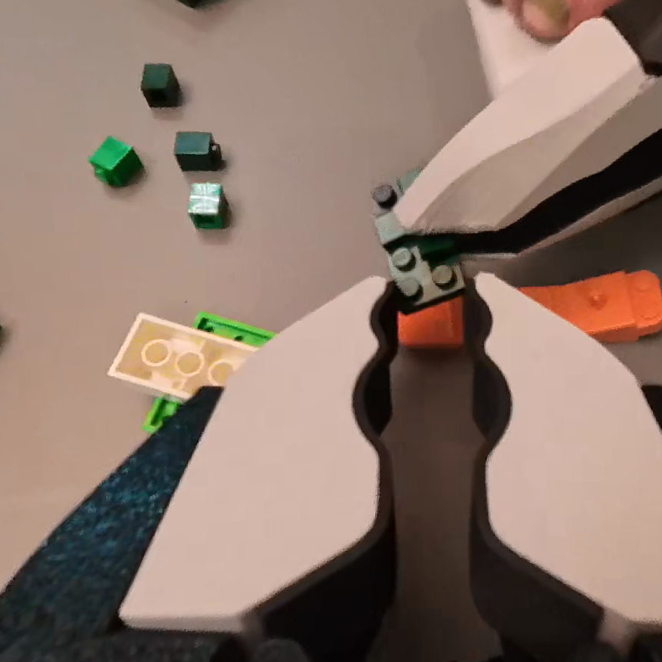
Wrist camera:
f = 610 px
**Along the viewing direction, how far away is the surface at (13, 312) in cm?**
~17 centimetres.

**What's the camera depth reading for the surface at (235, 35) in cm?**
~21 centimetres.

**Along the viewing direction, how far away is the surface at (495, 328) in cm?**
~11 centimetres.

**Let me know the depth of the surface at (614, 152). [cm]**
~11 centimetres.

**Tell me the depth offset from the surface at (616, 59) to the surface at (361, 646). [cm]**
~4 centimetres.

**Let me know the depth of the surface at (50, 186). [cm]**
~19 centimetres.

**What is the true 3D distance from the surface at (235, 35) to the surface at (13, 312) in cm?**
~11 centimetres.

